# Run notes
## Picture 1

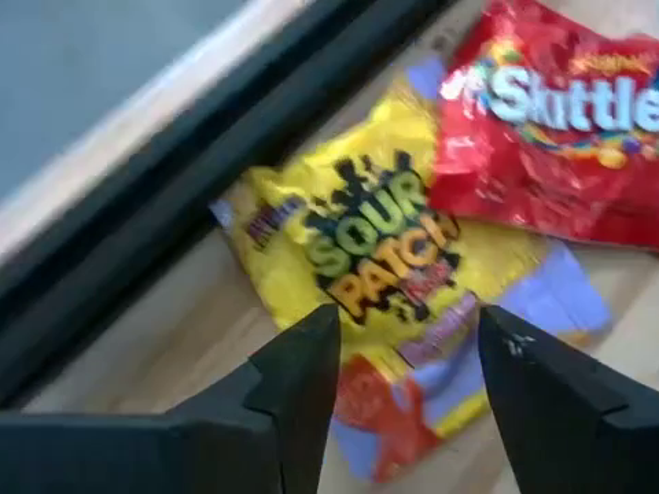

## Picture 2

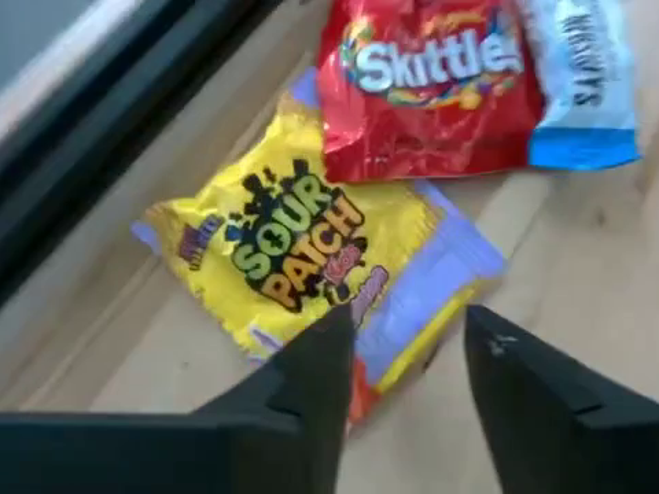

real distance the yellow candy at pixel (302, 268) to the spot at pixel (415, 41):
7.6 centimeters.
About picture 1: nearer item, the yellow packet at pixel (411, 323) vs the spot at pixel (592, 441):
The spot at pixel (592, 441).
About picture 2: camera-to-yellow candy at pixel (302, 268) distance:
13.0 centimeters.
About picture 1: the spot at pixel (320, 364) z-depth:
8.0 centimeters.
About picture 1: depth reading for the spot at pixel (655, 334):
10.8 centimeters.
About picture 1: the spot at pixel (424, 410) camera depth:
10.5 centimeters.
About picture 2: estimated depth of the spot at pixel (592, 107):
12.4 centimeters.
